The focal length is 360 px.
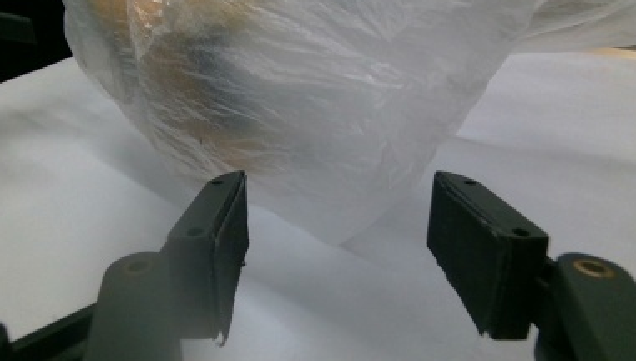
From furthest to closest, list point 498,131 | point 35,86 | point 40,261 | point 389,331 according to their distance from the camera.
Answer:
point 35,86 → point 498,131 → point 40,261 → point 389,331

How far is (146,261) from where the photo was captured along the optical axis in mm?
66

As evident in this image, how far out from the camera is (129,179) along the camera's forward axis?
290 mm

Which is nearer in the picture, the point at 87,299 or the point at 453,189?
the point at 453,189

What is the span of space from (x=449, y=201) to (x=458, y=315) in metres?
0.11

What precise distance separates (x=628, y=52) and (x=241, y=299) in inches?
16.16

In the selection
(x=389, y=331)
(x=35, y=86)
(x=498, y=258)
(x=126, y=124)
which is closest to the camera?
(x=498, y=258)

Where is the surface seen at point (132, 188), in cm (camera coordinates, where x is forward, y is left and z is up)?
(28.1, 14.6, -0.6)

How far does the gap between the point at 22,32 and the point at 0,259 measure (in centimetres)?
23.3

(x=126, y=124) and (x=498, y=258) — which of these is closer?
(x=498, y=258)

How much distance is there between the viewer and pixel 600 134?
0.872ft

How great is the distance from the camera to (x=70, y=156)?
0.33 metres

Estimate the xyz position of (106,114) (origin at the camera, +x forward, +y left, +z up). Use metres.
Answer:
(0.381, 0.228, 0.071)

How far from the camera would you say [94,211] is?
267 millimetres

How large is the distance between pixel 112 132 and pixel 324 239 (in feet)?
0.86

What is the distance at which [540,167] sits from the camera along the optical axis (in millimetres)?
248

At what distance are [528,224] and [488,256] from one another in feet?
0.03

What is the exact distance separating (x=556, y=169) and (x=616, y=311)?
0.724 feet

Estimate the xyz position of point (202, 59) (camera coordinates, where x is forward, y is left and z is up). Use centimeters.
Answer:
(15.9, 5.2, 5.4)

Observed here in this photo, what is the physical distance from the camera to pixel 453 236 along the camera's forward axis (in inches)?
3.57

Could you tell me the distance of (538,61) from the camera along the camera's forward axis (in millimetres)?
359

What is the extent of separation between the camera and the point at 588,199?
0.732 ft

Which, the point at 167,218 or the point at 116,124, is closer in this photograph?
the point at 167,218
